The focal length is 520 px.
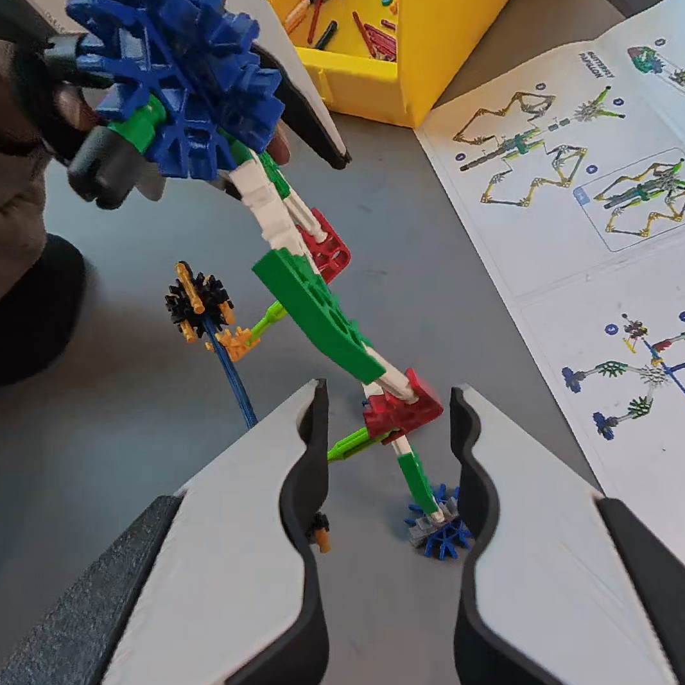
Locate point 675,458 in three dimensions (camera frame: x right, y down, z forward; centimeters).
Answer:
(16.3, 5.7, 23.0)

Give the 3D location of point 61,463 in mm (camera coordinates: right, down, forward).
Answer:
(-178, 83, 343)

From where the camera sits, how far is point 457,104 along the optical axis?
1.360 ft

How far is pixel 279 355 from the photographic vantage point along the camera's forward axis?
0.338 meters

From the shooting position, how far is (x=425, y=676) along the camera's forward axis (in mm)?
209

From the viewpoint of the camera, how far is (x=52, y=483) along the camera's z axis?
13.24 inches

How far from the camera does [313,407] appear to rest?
0.124 m

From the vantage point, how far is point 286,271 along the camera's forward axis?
113 millimetres

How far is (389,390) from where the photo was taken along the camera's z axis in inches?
5.36

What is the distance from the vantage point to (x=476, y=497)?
0.318 feet

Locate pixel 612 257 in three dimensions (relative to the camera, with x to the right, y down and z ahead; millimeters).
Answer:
(160, -46, 304)

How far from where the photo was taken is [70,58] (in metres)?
0.143
